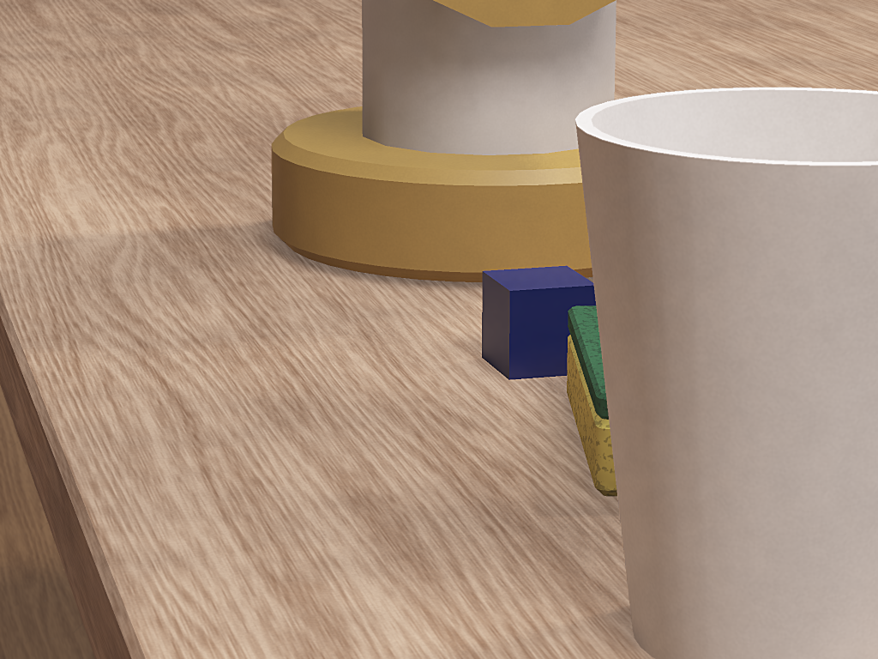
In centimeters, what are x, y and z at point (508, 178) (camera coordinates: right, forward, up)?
(2.1, 80.5, 4.6)

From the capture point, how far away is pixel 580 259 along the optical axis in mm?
815

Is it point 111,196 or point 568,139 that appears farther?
point 111,196

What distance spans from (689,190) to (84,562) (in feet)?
0.629

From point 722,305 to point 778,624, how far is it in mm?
63

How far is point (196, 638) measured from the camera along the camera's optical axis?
52.4 cm

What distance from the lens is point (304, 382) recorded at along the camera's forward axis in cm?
71.0

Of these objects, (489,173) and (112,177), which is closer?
(489,173)

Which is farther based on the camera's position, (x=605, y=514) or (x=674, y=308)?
(x=605, y=514)

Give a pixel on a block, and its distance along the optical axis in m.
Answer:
(530, 318), 0.710 m

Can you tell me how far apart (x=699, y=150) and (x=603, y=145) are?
0.059 meters

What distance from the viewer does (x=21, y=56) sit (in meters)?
1.291

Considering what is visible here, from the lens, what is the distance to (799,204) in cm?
46.3

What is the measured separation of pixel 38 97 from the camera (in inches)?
46.06

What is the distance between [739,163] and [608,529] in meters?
0.148

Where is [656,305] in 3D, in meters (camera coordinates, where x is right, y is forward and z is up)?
(0.040, 0.484, 0.004)

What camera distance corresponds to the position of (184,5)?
148.2cm

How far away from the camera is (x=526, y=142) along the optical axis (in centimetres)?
83.2
